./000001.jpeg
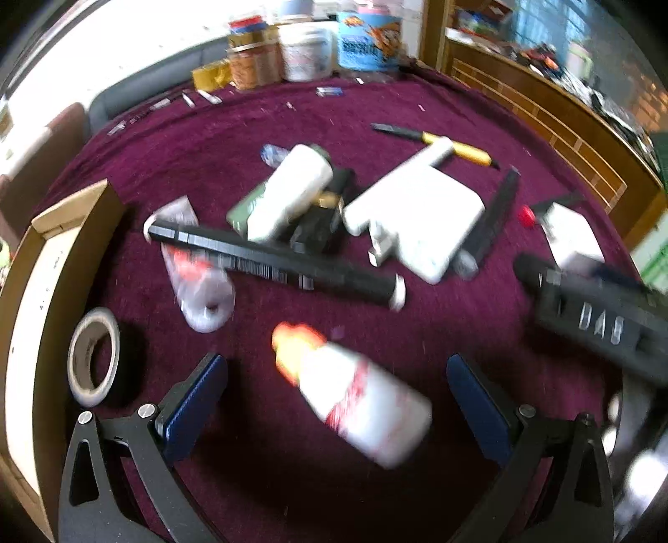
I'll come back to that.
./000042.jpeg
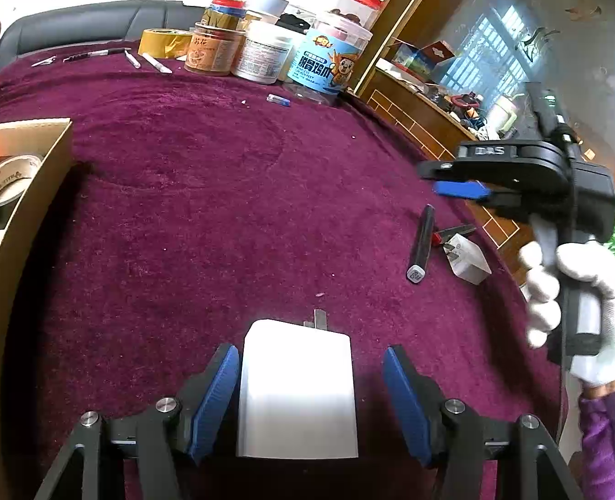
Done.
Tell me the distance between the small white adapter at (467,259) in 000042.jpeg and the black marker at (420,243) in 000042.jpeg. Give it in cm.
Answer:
6.5 cm
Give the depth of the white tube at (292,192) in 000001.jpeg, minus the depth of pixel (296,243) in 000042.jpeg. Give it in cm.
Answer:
-6.0 cm
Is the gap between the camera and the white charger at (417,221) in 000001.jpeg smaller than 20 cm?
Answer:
yes
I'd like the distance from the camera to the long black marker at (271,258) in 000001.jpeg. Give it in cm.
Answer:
11.4 cm
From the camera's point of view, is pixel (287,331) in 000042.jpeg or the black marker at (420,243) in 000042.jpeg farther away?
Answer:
the black marker at (420,243) in 000042.jpeg
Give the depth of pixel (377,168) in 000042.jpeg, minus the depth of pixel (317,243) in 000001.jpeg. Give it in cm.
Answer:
22.0 cm
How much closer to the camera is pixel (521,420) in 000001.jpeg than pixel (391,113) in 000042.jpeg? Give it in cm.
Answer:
107.8 cm
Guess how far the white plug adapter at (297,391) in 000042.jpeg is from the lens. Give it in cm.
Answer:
10.0 cm
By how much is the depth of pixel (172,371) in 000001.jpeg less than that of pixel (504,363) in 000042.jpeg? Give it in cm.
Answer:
10.1 cm
